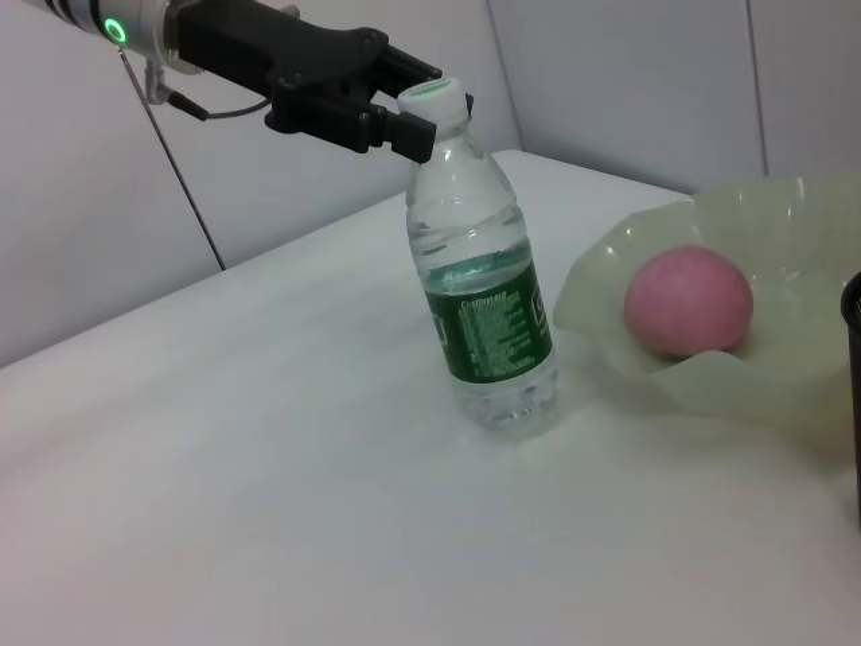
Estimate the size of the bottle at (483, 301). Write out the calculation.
True span ≈ 18.7 cm
Opposite edges: (429, 81), (517, 435)
Span in the image = sqrt((517 - 429)^2 + (435 - 81)^2) = 365 px
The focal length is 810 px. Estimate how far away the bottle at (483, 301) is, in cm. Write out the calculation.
Distance from the camera = focal length * true span / span in the image = 810 * 18.7 / 365 = 41.5 cm
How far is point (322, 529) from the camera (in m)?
0.431
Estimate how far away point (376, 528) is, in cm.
41.9
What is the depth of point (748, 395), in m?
0.366
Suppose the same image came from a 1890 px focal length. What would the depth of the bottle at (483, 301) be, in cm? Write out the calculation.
Distance from the camera = focal length * true span / span in the image = 1890 * 18.7 / 365 = 96.8 cm
